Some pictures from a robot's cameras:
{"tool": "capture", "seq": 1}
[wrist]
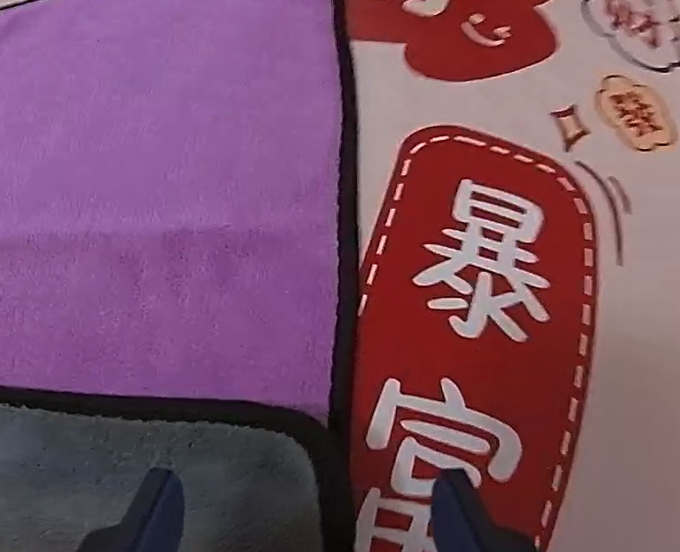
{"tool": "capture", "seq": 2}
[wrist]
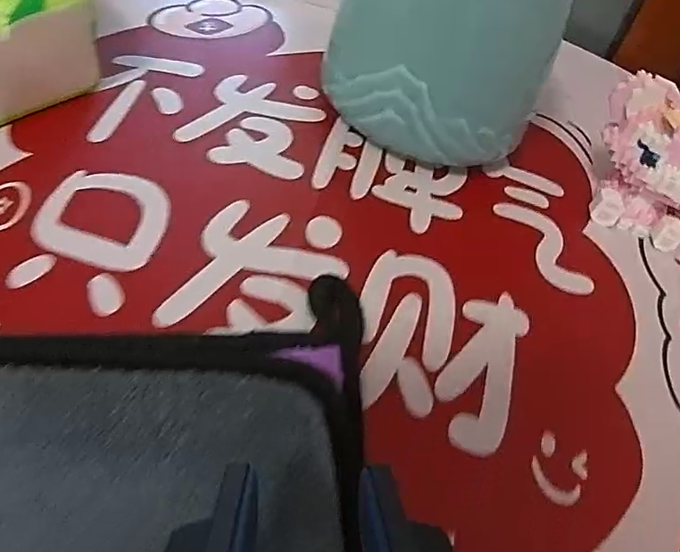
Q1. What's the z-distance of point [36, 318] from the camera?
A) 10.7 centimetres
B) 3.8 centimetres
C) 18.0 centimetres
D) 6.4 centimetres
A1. C

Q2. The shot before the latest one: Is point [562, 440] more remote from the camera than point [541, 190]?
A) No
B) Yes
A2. A

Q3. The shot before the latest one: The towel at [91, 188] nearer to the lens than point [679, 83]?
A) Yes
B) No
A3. A

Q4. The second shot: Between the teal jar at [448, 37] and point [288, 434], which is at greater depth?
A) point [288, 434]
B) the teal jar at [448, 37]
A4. B

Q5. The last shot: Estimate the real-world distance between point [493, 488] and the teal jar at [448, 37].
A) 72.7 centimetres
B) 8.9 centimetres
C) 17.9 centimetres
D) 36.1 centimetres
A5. C

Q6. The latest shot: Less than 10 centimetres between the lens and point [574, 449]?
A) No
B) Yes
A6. A

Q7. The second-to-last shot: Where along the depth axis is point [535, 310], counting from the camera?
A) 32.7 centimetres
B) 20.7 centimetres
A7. B

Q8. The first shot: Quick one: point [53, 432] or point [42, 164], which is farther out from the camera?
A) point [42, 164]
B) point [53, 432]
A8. A

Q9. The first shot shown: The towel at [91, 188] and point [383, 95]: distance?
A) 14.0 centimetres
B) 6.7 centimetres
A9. A

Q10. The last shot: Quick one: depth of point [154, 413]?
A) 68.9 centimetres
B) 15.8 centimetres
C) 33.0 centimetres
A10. B

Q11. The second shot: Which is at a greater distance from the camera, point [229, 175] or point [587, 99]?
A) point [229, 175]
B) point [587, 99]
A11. B

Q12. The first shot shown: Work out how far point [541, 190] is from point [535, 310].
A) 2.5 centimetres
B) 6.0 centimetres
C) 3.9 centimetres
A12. B

